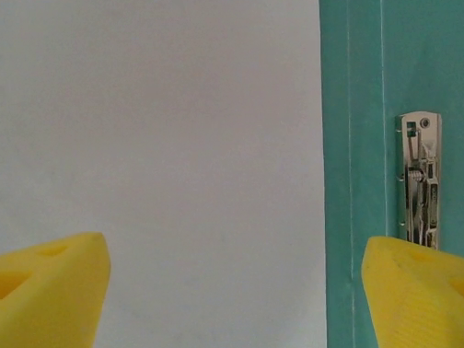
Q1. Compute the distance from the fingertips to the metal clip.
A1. Around 14 centimetres to the metal clip.

